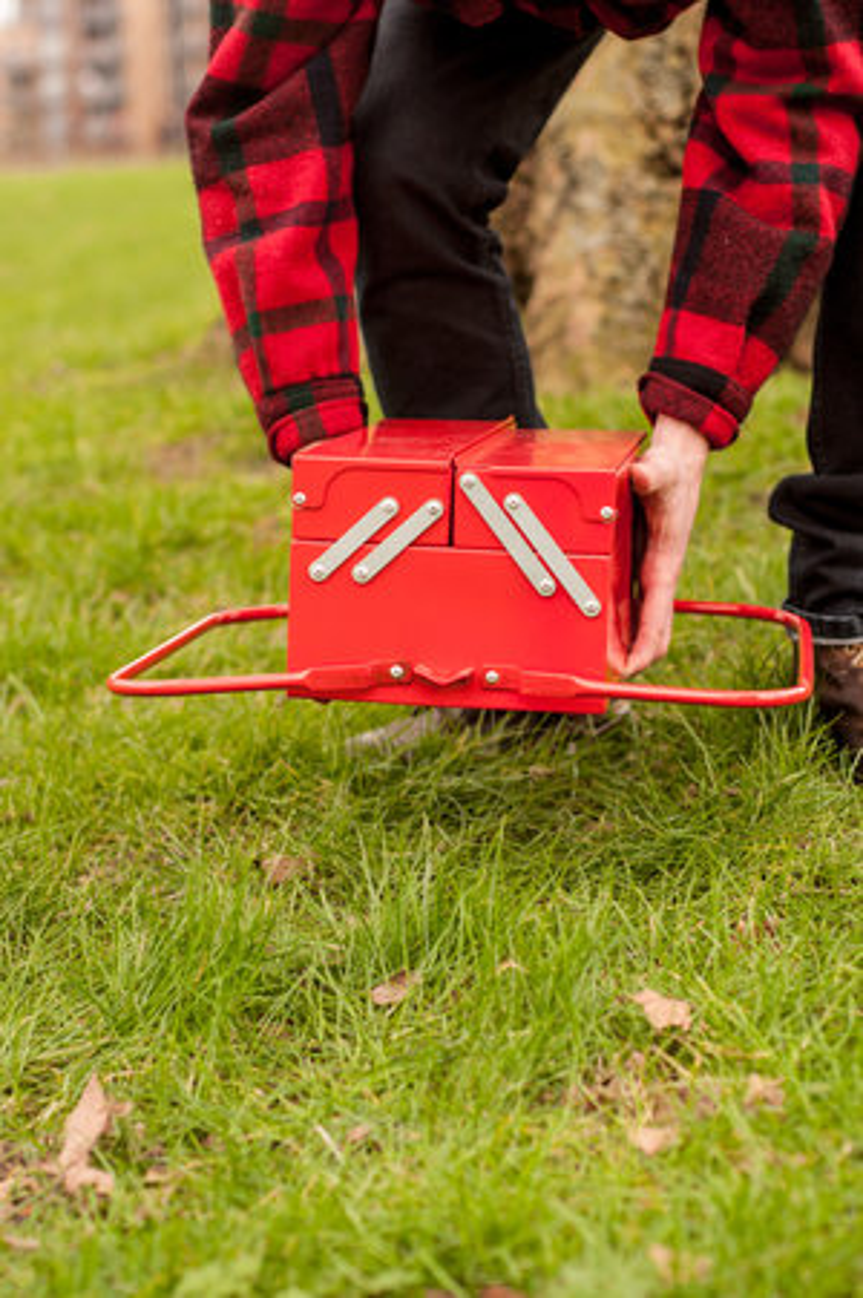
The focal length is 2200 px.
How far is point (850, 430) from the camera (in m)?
1.556
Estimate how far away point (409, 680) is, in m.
1.439
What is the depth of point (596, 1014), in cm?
132.5
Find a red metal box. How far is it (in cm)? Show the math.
Position in the image: (461, 577)
Edge pixels: (110, 680), (806, 623)
Size in pixels = √((806 - 110)² + (680 - 623)²) = 698 px
Real size ≈ 45.0 cm
Distance = focal length × real size / size in pixels = 2200 × 45.0 / 698 = 141.8 cm
